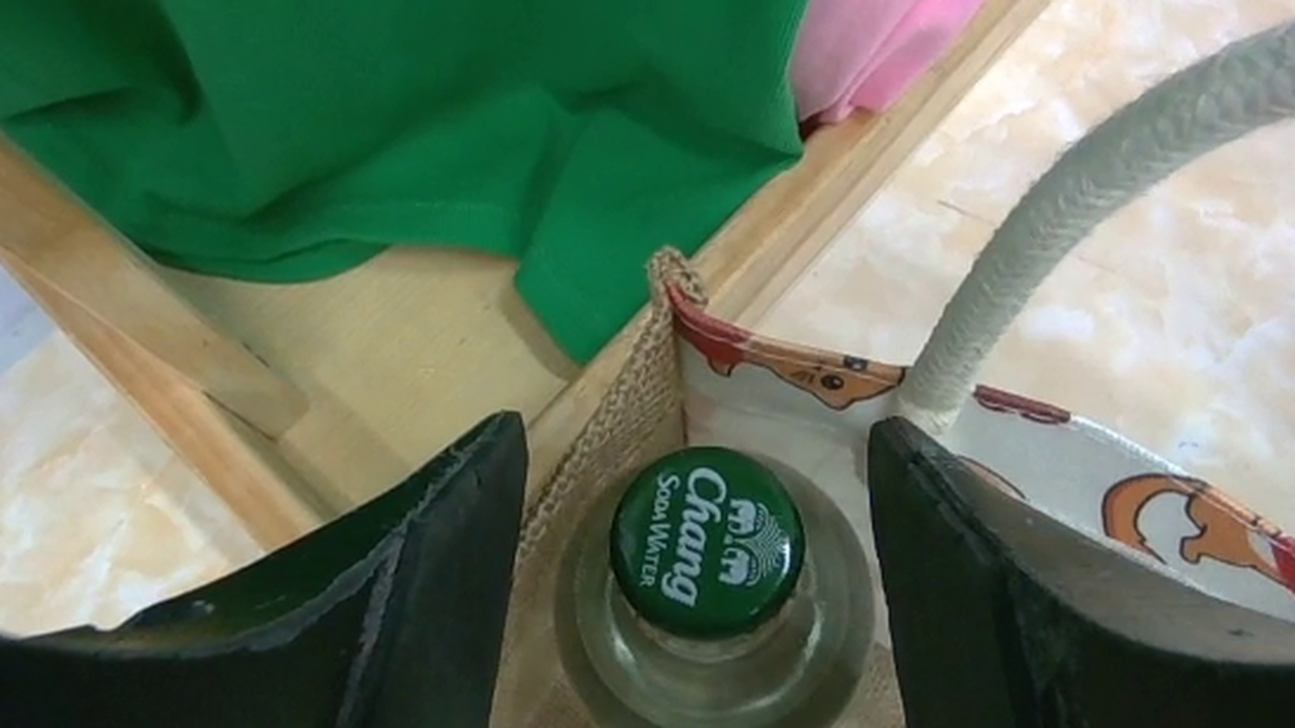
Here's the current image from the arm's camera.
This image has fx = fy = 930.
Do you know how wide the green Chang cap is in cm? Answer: 2.6 centimetres.
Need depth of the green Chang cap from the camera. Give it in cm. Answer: 12.5 centimetres.
